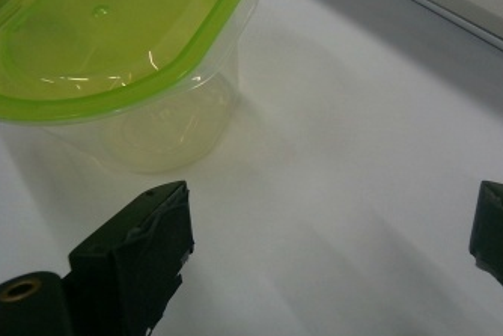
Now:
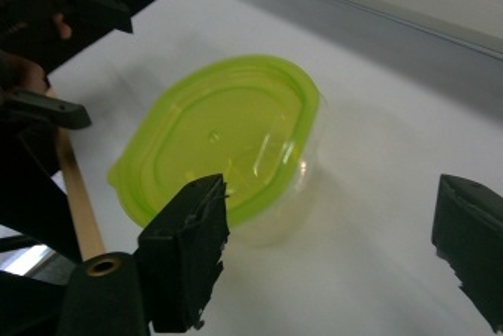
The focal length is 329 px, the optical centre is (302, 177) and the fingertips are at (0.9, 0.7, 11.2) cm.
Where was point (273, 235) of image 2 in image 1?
[171, 162]
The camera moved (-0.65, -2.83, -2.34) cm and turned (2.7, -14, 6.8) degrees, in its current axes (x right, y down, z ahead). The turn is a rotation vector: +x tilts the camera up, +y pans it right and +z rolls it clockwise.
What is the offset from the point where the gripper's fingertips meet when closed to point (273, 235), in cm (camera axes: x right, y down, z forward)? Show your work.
Match in image 1: (171, 162)
Lens distortion: small
Without the rotation = (171, 162) rotated by (-2.7, 14, -6.8) degrees = (257, 188)
Parallax in y = 188 - 235 = -47 px
Pixels from centre = 188 - 177 = 11 px
Depth = (focal length · move down - pixels from centre · move ahead) / parallax = (329 · (-2.83) - 11 · (-2.34)) / (-47) = (-931.07 - (-25.74)) / (-47) = -905.33 / (-47) = 19.3 cm
Right of the camera = (x - centre x) · depth / focal length = (273 - 302) · 19.3 / 329 = -1.7 cm
Down from the camera = (y - centre y) · depth / focal length = (235 - 177) · 19.3 / 329 = 3.4 cm
From the fingertips = (right, down, depth) - fingertips = (-1.7, 3.4, 19.3) - (0.9, 0.7, 11.2) = (-2.6, 2.7, 8.1) cm
Is that point where the fingertips would close? no
